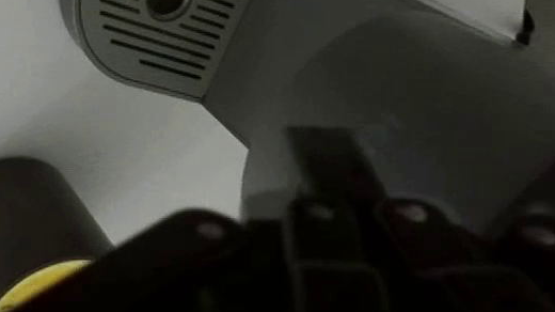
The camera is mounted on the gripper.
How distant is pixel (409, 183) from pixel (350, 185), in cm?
7.6 centimetres.
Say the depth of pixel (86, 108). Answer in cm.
45.8 centimetres.
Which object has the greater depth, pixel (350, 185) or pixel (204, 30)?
Pixel (204, 30).
